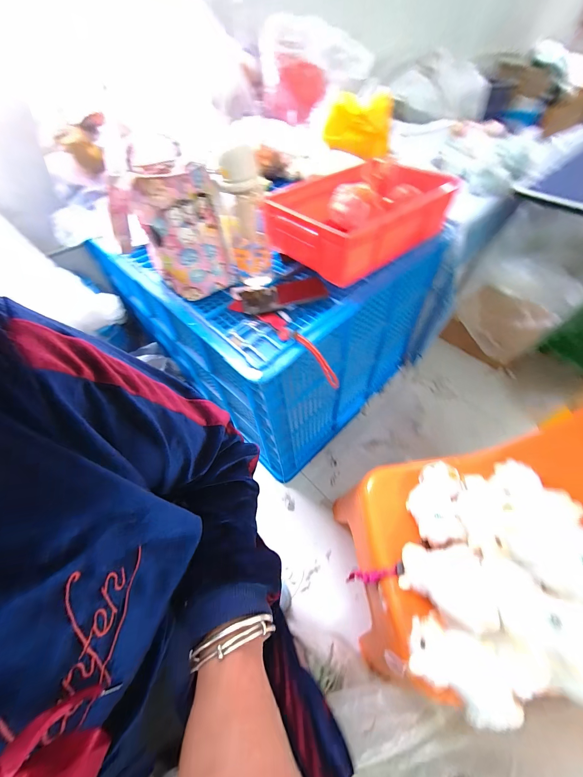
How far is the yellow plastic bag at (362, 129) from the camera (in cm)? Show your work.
Opposite edges: (324, 125), (391, 125)
Physical span ≈ 21.3 cm
Span in the image = 391 - 324 = 67 px
Focal length ≈ 270 px
Distance = focal length * physical span / span in the image = 270 * 21.3 / 67 = 85.8 cm
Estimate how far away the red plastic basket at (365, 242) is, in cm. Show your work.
Opposite edges: (268, 240), (459, 181)
Physical span ≈ 43.3 cm
Span in the image = sqrt((459 - 268)^2 + (240 - 181)^2) = 200 px
Distance = focal length * physical span / span in the image = 270 * 43.3 / 200 = 58.5 cm
